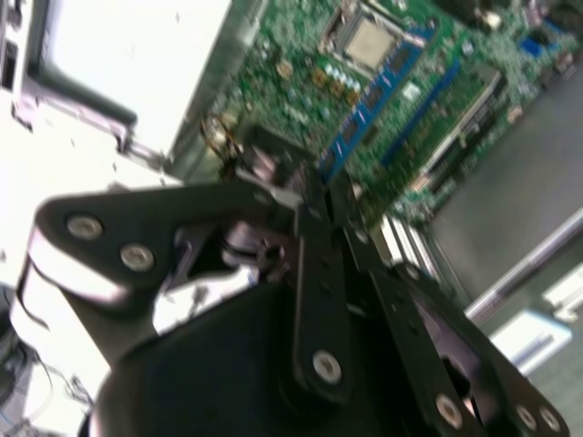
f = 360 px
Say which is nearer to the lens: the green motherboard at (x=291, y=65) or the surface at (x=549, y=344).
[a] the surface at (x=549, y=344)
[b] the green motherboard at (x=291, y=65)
b

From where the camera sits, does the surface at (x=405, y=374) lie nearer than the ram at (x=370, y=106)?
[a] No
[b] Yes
b

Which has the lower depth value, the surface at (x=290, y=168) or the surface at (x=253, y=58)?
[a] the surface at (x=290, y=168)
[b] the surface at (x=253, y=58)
a

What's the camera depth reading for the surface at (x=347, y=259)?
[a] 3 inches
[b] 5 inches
b

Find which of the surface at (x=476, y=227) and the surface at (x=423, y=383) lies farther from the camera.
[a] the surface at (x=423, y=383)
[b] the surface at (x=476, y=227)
b

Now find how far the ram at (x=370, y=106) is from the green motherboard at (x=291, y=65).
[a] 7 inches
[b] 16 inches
a

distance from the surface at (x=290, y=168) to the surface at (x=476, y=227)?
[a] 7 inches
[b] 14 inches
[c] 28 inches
a

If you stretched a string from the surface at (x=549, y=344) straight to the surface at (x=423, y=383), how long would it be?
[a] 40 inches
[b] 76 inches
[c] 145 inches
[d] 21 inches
d

